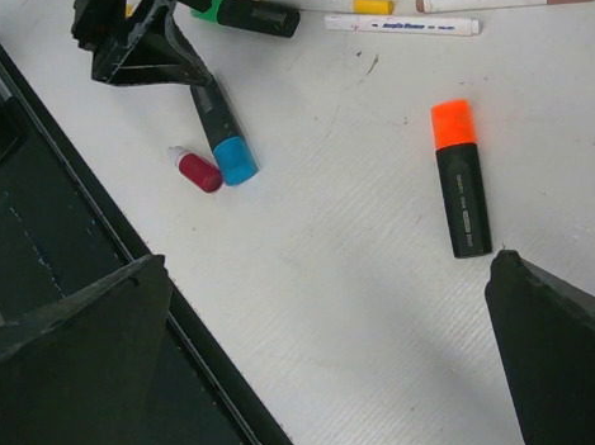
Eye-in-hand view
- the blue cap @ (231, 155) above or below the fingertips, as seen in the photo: above
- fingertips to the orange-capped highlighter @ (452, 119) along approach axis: 7.6in
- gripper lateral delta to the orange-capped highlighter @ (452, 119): right by 3.2in
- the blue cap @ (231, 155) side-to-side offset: left by 3.0in
